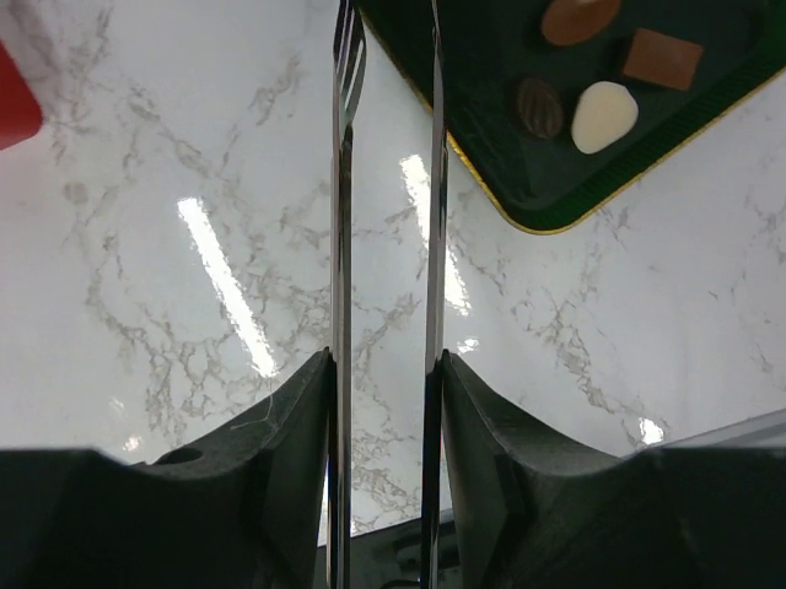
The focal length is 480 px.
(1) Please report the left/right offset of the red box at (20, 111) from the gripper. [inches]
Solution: left: 6.9 inches
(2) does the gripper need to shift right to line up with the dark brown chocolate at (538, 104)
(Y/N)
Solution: Y
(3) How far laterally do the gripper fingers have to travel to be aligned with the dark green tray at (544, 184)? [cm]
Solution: right: 8.9 centimetres
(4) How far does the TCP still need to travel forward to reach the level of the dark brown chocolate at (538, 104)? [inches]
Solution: 5.8 inches
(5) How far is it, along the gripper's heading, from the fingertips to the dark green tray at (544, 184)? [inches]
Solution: 5.5 inches
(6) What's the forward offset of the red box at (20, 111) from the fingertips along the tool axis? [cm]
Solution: 13.7 centimetres
